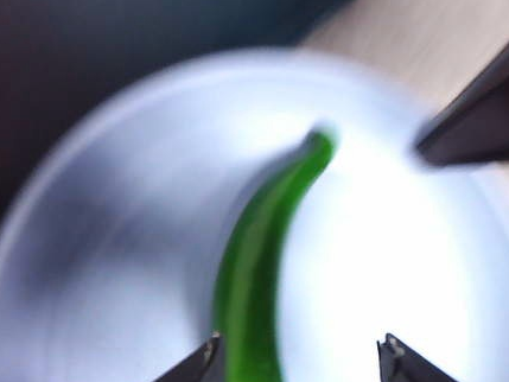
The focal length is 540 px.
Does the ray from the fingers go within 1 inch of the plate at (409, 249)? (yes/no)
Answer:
No
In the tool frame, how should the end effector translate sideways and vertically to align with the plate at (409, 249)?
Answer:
Right 2 inches, down 1 inch
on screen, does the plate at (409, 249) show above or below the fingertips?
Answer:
Above
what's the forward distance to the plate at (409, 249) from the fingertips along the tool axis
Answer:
Roughly 6 inches
